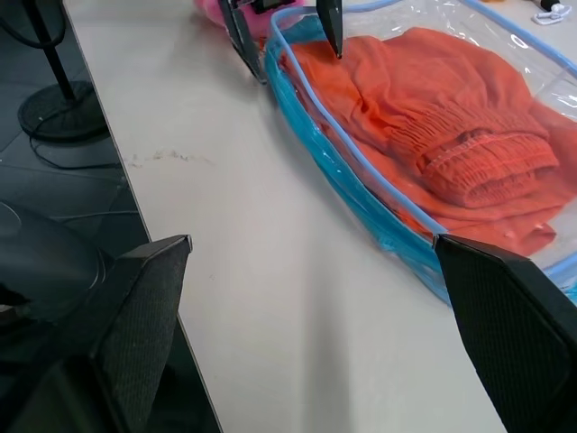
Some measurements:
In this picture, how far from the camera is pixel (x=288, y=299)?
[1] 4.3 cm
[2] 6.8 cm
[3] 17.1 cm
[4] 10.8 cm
3
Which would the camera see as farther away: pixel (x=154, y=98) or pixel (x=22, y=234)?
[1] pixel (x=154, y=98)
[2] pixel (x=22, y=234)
2
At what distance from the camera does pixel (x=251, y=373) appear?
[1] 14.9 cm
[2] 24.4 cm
1
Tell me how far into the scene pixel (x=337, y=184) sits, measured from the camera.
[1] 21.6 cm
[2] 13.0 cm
1
